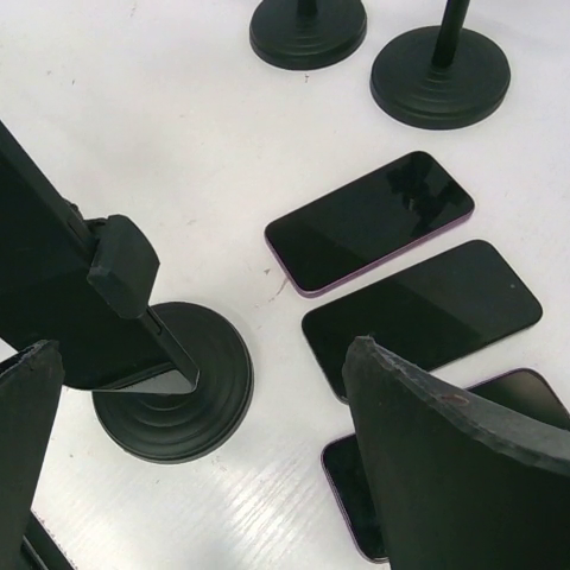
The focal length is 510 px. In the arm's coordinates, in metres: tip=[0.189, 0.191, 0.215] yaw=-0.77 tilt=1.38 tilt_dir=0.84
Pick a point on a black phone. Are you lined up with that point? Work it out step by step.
Black phone: pixel (518, 391)
Spot straight below the gripper: (266, 467)
Gap right in the image ≈ 0.156 m
Gap up in the image ≈ 0.039 m
Image right, in the arm's axes = (cos(yaw), sin(yaw)) = (cos(-0.77), sin(-0.77)) = (0.718, -0.696)
Image up, in the arm's axes = (-sin(yaw), cos(yaw)) = (0.696, 0.718)
Move = gap right × image right + gap up × image up = 0.156 × (0.718, -0.696) + 0.039 × (0.696, 0.718) = (0.139, -0.081) m
Target = tip + move = (0.189, 0.191) + (0.139, -0.081) = (0.328, 0.110) m
Length of the move = √(0.139² + (-0.081)²) = 0.161 m
Lined up (within 0.02 m)? 0.161 ≥ 0.02, so no
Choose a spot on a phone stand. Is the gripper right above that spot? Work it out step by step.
Phone stand: pixel (441, 65)
Spot straight below the gripper: (266, 467)
Gap right in the image ≈ 0.164 m
Gap up in the image ≈ 0.315 m
Image right, in the arm's axes = (cos(yaw), sin(yaw)) = (cos(-0.77), sin(-0.77)) = (0.718, -0.696)
Image up, in the arm's axes = (-sin(yaw), cos(yaw)) = (0.696, 0.718)
Move = gap right × image right + gap up × image up = 0.164 × (0.718, -0.696) + 0.315 × (0.696, 0.718) = (0.337, 0.112) m
Target = tip + move = (0.189, 0.191) + (0.337, 0.112) = (0.526, 0.303) m
Length of the move = √(0.337² + 0.112²) = 0.355 m
Lined up (within 0.02 m)? 0.355 ≥ 0.02, so no
